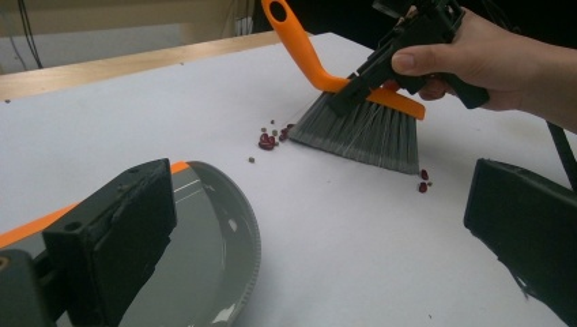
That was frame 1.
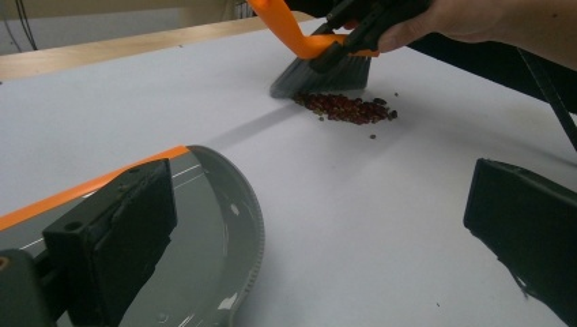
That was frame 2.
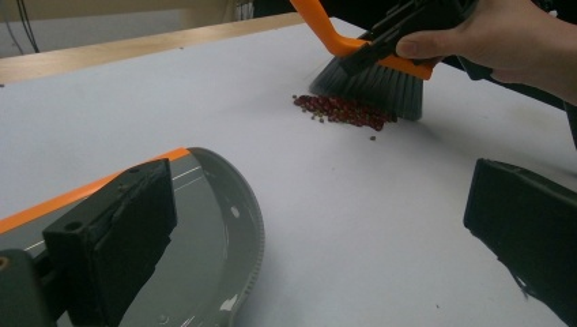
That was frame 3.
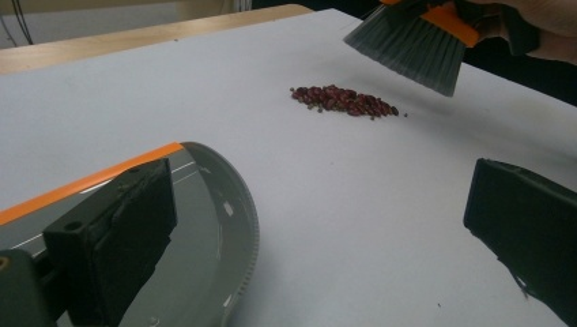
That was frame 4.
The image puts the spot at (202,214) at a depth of 20.4 cm.
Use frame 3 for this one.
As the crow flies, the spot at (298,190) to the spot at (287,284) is 8.3 cm.
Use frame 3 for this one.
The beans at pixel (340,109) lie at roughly 35.5 cm from the camera.
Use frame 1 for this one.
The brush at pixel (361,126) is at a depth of 32.2 cm.
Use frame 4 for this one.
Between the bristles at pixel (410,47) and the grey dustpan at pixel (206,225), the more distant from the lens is the bristles.
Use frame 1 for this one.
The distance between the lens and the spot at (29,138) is 25.8 cm.
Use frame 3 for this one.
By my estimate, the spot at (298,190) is 24.9 cm from the camera.
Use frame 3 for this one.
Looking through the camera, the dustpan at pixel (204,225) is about 20.7 cm away.
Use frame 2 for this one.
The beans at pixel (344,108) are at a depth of 35.8 cm.
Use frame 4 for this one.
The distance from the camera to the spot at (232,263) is 16.6 cm.
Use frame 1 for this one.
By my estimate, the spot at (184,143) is 29.0 cm from the camera.
